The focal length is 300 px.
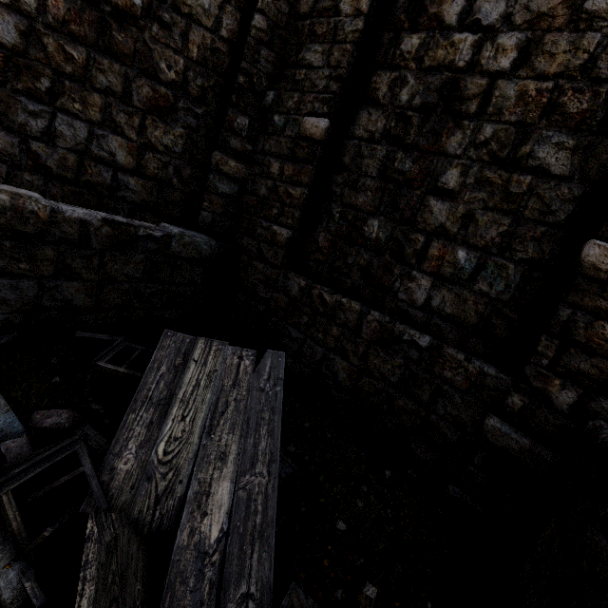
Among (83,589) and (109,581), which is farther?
(109,581)

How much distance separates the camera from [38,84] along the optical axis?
4215 millimetres

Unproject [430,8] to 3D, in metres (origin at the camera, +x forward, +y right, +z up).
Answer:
(3.93, 1.64, 3.82)

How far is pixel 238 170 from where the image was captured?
5.15 meters

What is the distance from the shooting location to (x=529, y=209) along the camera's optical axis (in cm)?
341

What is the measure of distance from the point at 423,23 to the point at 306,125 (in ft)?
6.27

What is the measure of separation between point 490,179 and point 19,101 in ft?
20.8

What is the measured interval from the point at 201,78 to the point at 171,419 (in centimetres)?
503

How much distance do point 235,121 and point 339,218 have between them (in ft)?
7.67

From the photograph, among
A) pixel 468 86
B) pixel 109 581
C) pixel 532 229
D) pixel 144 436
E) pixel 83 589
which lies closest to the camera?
pixel 83 589

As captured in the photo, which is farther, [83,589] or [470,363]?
[470,363]

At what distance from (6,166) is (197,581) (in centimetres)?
578

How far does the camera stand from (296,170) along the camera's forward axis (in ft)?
15.4

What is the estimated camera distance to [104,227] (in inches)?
143

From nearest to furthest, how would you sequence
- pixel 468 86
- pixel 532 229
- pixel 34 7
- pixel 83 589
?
1. pixel 83 589
2. pixel 532 229
3. pixel 468 86
4. pixel 34 7

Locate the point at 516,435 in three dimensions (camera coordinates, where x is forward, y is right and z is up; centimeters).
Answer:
(316, 221, -137)

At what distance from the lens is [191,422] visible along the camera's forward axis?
113 inches

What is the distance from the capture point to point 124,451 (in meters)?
2.59

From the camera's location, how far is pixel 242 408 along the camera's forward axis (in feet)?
10.1

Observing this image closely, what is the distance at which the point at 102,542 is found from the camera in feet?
5.89

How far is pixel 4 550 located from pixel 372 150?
17.6 ft

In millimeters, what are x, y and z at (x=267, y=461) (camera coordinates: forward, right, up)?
(2781, -335, -1438)

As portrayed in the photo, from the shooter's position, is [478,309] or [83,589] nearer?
[83,589]
